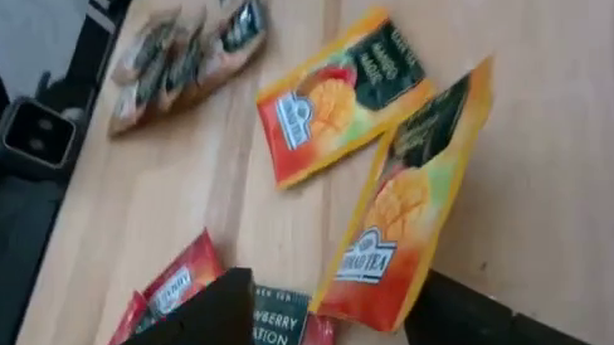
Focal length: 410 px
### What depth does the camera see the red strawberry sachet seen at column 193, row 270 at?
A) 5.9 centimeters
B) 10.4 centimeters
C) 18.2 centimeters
C)

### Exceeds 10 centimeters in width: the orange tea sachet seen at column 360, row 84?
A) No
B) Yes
A)

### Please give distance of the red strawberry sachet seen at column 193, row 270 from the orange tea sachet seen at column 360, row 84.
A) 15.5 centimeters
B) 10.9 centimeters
B)

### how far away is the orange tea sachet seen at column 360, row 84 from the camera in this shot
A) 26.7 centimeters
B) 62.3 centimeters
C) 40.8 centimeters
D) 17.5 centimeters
D)

